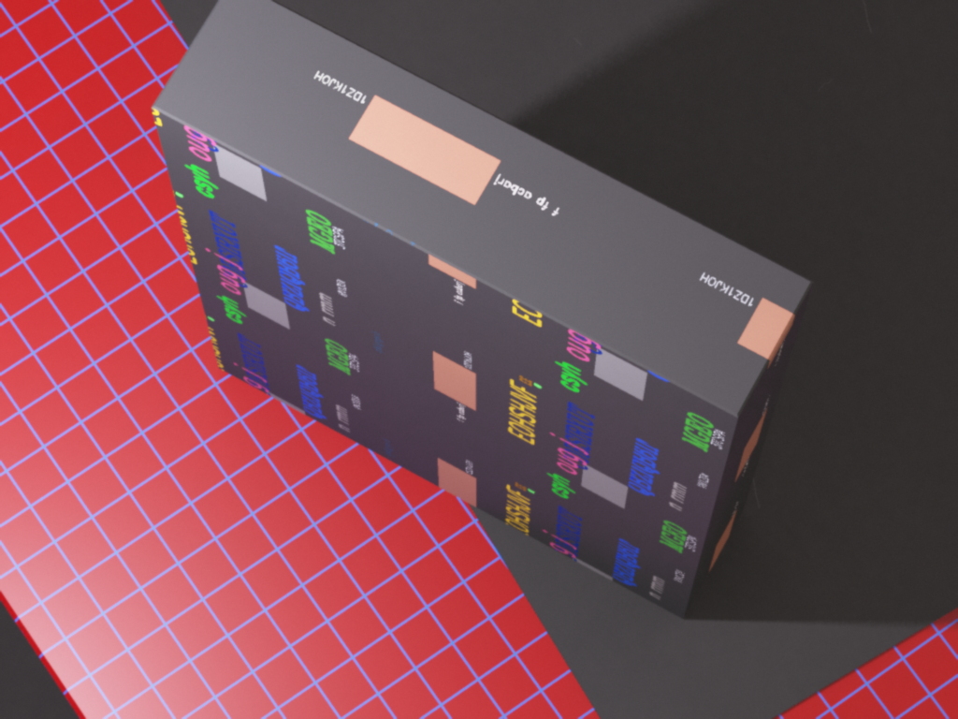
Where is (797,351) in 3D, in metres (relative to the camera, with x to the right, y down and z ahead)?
(0.131, -0.003, 1.367)

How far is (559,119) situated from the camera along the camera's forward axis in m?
1.40

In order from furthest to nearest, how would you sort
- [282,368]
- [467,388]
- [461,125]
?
[282,368] → [467,388] → [461,125]

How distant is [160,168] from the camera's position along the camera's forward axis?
1.39m

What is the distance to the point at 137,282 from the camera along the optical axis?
1377 mm

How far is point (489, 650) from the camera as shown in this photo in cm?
133.2

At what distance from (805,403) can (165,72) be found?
0.997 feet

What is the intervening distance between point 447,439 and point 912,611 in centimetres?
20.9

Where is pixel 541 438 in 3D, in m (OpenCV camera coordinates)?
(0.022, 0.029, 1.199)

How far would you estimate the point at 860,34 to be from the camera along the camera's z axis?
140.8cm

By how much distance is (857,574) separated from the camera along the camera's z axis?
4.394 feet

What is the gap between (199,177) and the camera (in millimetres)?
1126

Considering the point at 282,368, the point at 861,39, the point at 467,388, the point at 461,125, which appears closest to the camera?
the point at 461,125

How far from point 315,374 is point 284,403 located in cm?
7.2

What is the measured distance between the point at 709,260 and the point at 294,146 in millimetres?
140

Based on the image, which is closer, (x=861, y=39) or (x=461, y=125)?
(x=461, y=125)

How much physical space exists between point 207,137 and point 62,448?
1.013 ft

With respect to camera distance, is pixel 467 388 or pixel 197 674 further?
pixel 197 674

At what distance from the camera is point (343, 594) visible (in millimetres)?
1339

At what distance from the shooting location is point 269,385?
1.34 m

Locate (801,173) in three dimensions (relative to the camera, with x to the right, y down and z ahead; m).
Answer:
(0.135, -0.078, 1.389)

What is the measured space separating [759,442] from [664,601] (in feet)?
0.41
